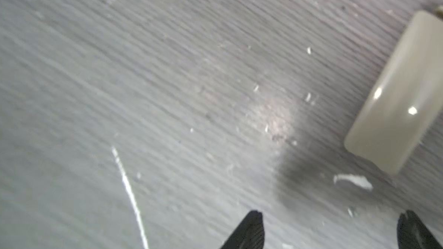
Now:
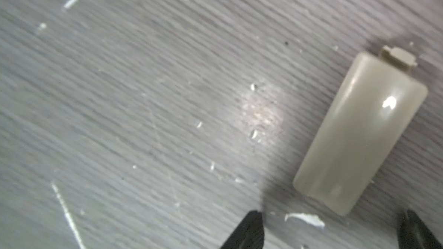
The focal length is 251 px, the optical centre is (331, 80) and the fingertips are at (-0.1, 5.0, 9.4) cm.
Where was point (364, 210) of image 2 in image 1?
[411, 171]
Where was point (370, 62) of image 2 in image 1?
[428, 19]
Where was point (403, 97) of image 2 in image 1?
out of view
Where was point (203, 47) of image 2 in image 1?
[263, 13]
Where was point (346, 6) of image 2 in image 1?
out of view
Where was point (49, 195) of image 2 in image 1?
[108, 159]
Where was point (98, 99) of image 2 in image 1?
[161, 65]
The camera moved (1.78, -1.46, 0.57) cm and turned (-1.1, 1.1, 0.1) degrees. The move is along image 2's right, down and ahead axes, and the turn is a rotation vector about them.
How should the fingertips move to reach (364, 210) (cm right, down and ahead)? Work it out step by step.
Same point in image 1: (411, 171)
Lens distortion: small
Corrected for the turn = (411, 171) rotated by (1.1, -1.1, -0.1) degrees = (405, 165)
Parallax in y = 165 - 210 = -45 px
Pixels from centre = 165 - 80 = 85 px
Depth = (focal length * move down - pixels from centre * move ahead) / parallax = (251 * (-1.46) - 85 * 0.57) / (-45) = (-366.46 - 48.45) / (-45) = -414.91 / (-45) = 9.2 cm
Right of the camera ~ 1.2 cm
Down from the camera ~ 4.5 cm
Offset = (right, down, depth) - fingertips = (1.2, 4.5, 9.2) - (-0.1, 5.0, 9.4) = (1.3, -0.5, -0.2) cm
Between the fingers? yes
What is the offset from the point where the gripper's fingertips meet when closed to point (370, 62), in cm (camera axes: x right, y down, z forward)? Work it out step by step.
Same point in image 1: (428, 19)
Lens distortion: small
Corrected for the turn = (428, 19) rotated by (1.1, -1.1, -0.1) degrees = (423, 14)
Parallax in x = 423 - 370 = 53 px
Pixels from centre = 423 - 331 = 92 px
Depth = (focal length * move right - pixels from centre * move ahead) / parallax = (251 * 1.78 - 92 * 0.57) / 53 = (446.78 - 52.44) / 53 = 394.34 / 53 = 7.4 cm
Right of the camera = (x - centre x) * depth / focal length = (370 - 331) * 7.4 / 251 = 1.1 cm
Down from the camera = (y - centre y) * depth / focal length = (62 - 80) * 7.4 / 251 = -0.5 cm
Offset = (right, down, depth) - fingertips = (1.1, -0.5, 7.4) - (-0.1, 5.0, 9.4) = (1.2, -5.5, -2.0) cm
Between the fingers? no
